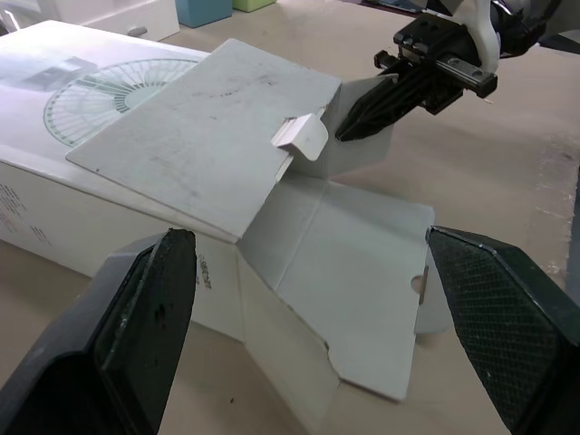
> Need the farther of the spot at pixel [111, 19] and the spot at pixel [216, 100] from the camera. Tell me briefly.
That would be the spot at pixel [111, 19].
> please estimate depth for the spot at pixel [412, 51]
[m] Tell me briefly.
The camera is 0.236 metres from the spot at pixel [412, 51].
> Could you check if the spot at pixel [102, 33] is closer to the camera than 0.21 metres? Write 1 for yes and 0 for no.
0
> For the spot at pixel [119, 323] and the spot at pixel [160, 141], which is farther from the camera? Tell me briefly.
The spot at pixel [160, 141], it's more distant.
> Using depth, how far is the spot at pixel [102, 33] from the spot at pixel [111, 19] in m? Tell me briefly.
Best guess: 0.175 metres.
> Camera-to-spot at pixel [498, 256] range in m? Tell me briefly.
Somewhere near 0.071 metres.
